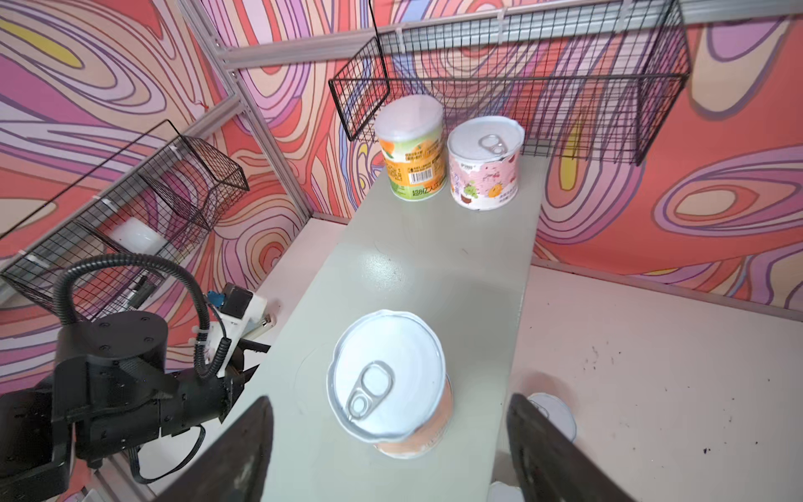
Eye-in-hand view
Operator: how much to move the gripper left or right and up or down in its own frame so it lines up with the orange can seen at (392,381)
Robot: 0.006 m right and 0.055 m down
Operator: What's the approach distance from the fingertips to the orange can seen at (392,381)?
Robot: 0.056 m
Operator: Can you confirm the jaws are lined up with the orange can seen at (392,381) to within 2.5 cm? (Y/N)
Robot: N
